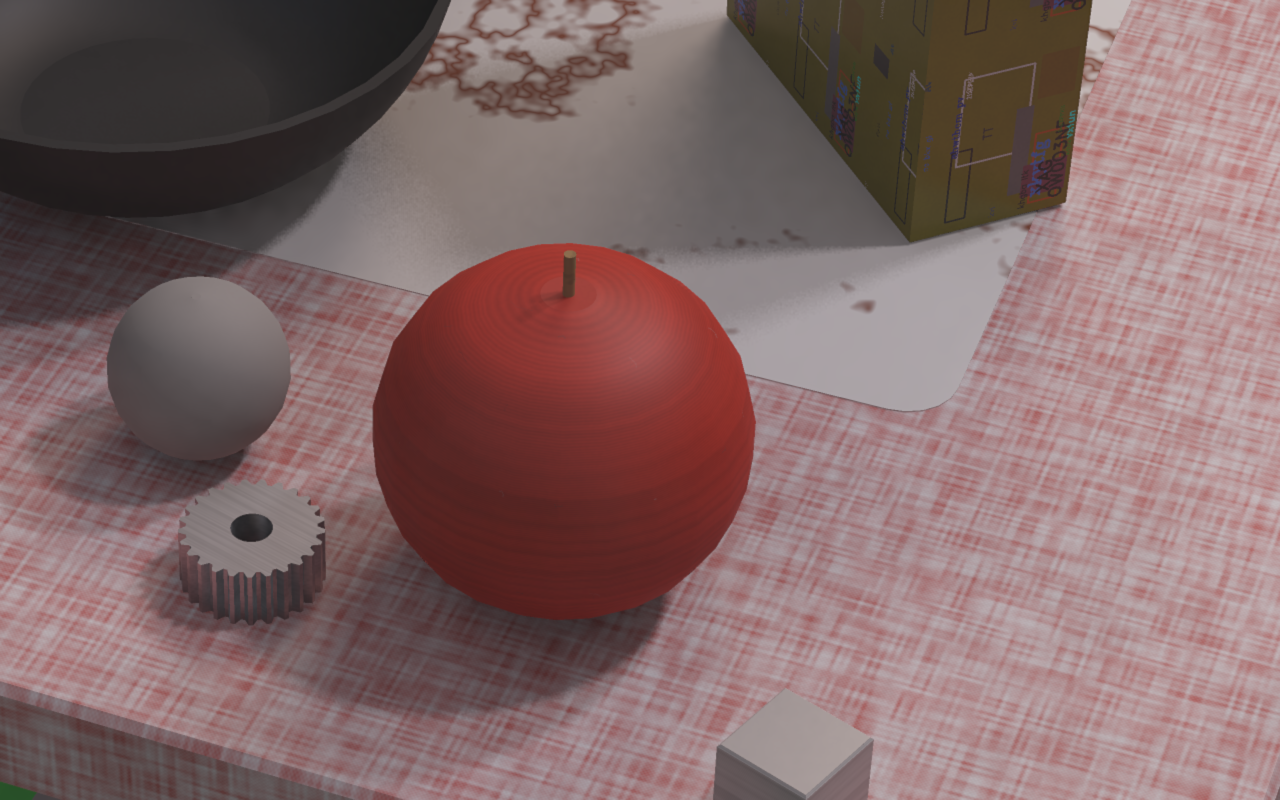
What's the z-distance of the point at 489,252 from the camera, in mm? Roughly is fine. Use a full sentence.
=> The photo places the point at 489,252 at a depth of 967 millimetres.
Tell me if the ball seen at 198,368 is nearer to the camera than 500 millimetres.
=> no
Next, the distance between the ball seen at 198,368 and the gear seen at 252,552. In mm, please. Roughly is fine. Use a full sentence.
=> Measured in 3D, the distance from the ball seen at 198,368 to the gear seen at 252,552 is 43 millimetres.
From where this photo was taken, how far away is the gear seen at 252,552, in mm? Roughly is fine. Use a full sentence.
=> In this image, the depth of the gear seen at 252,552 is roughly 865 millimetres.
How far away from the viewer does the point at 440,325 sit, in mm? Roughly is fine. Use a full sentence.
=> From the lens, the point at 440,325 is about 842 millimetres away.
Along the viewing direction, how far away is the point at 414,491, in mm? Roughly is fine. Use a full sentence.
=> The point at 414,491 has a depth from the camera of 839 millimetres.
